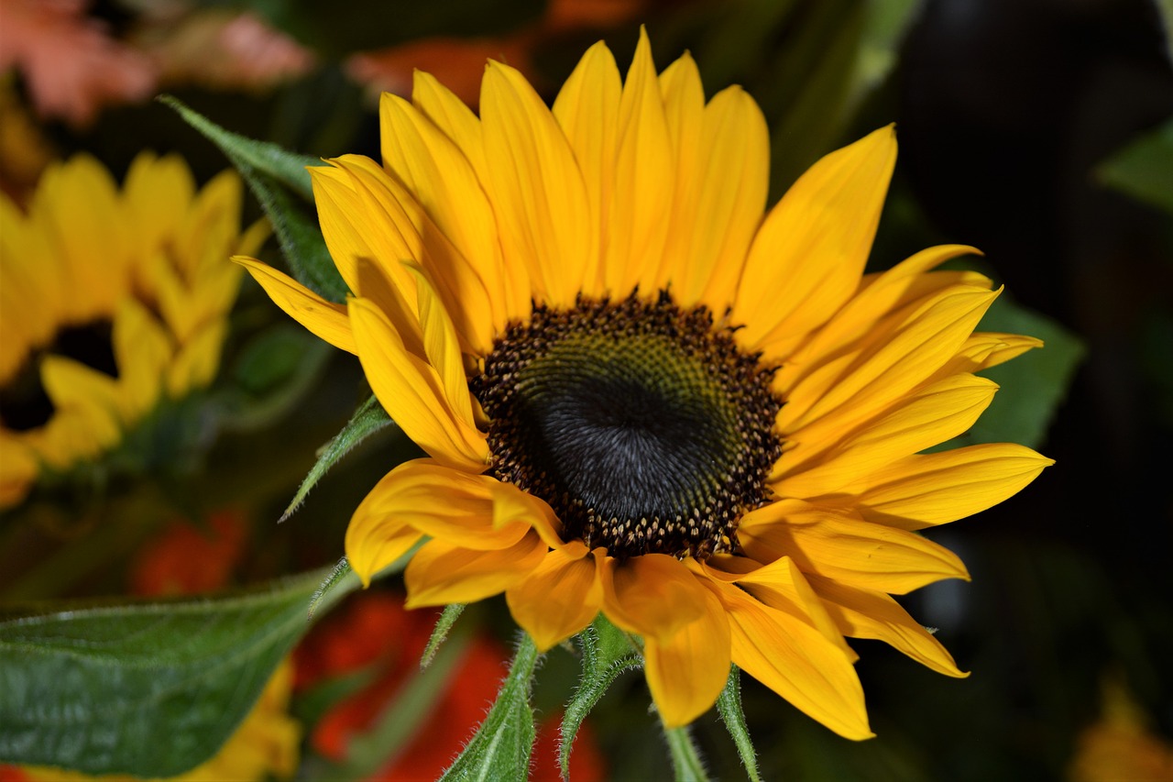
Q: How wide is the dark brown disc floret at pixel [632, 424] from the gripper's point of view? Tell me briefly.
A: That'd be about 56 millimetres.
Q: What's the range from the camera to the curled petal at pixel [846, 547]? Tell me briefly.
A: About 266 millimetres.
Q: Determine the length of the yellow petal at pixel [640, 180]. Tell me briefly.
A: Approximately 47 millimetres.
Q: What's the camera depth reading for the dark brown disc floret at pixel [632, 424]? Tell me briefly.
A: 306 millimetres or so.
